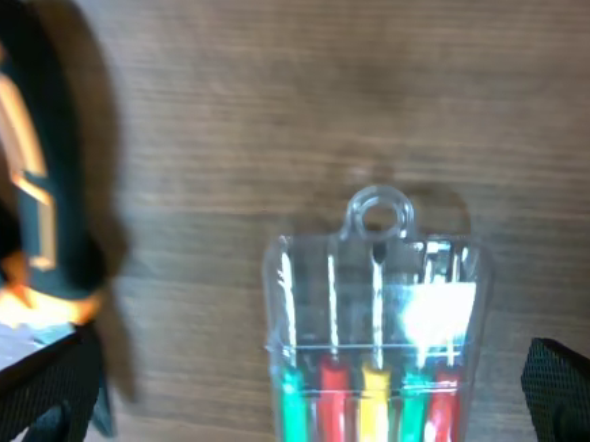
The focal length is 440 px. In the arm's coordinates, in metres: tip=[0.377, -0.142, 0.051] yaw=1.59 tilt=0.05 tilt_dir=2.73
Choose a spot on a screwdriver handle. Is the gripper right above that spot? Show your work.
Screwdriver handle: pixel (444, 415)
Where the gripper would land: (308, 230)
Error right in the image ≈ 0.055 m
Error up in the image ≈ -0.082 m
Image right, in the arm's axes = (cos(yaw), sin(yaw)) = (cos(1.59), sin(1.59)) = (-0.019, 1.000)
Image up, in the arm's axes = (-sin(yaw), cos(yaw)) = (-1.000, -0.019)
Move = error right · image right + error up · image up = 0.055 · (-0.019, 1.000) + (-0.082) · (-1.000, -0.019) = (0.081, 0.057) m
New position = tip + move = (0.377, -0.142) + (0.081, 0.057) = (0.458, -0.085) m
Length of the move = √(0.081² + 0.057²) = 0.099 m
Lined up (within 0.02 m)? 0.099 ≥ 0.02, so no
